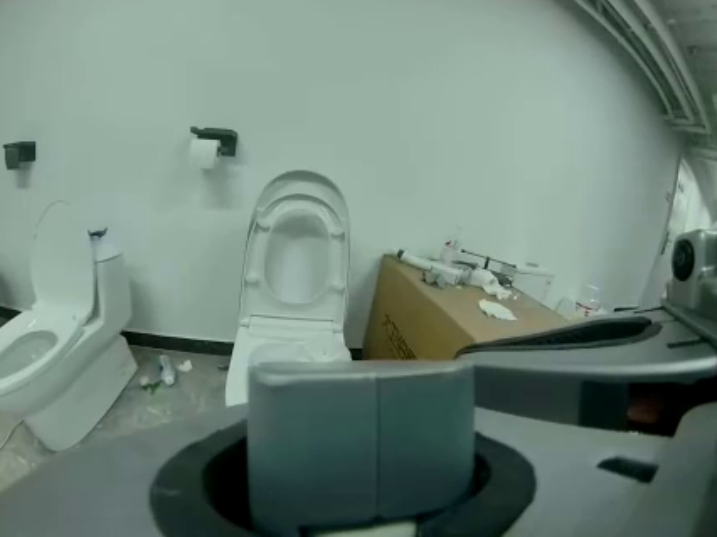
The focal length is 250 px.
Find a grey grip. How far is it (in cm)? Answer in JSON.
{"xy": [371, 441], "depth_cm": 6.1}
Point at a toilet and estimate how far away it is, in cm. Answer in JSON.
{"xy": [295, 263], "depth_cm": 92.0}
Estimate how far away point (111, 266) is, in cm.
80.8
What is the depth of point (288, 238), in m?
0.905
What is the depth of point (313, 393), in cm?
6.3
